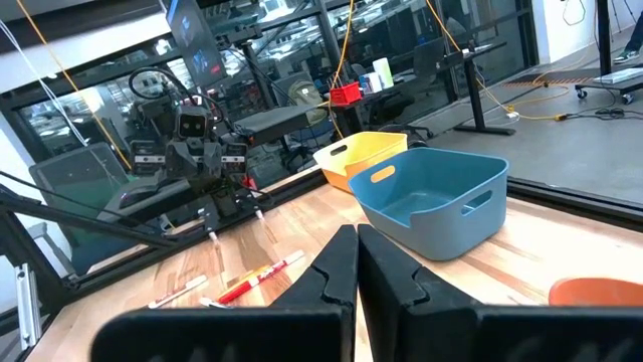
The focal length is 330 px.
The distance from the camera to the spot at x=617, y=131 is 2.40 meters.
Of the spot at x=228, y=18 and the spot at x=491, y=102, the camera is closer to the spot at x=228, y=18.
Of the spot at x=609, y=23 and the spot at x=534, y=37, the camera is closer to the spot at x=609, y=23.
From the lens, the spot at x=6, y=70 is about 3.03 meters away.
From where the picture was taken, the spot at x=60, y=51 is about 3.14 meters away.
